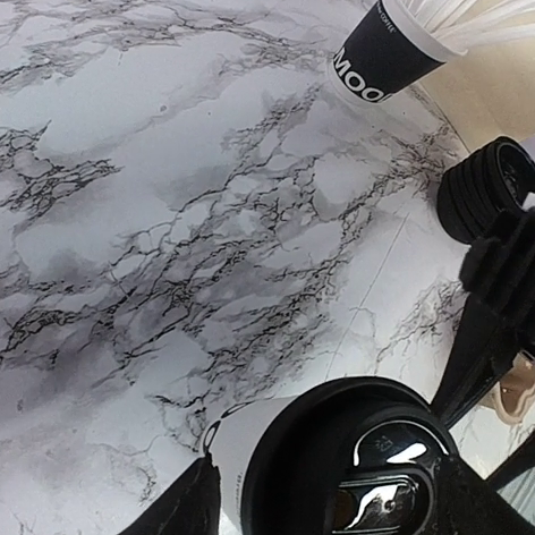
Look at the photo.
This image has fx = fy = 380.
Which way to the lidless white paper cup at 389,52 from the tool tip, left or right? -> Horizontally, the lidless white paper cup at 389,52 is offset from the gripper to the right.
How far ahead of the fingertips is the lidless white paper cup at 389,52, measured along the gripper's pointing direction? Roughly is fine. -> Measured along the approach axis, the fingertips are short of the lidless white paper cup at 389,52 by 26cm.
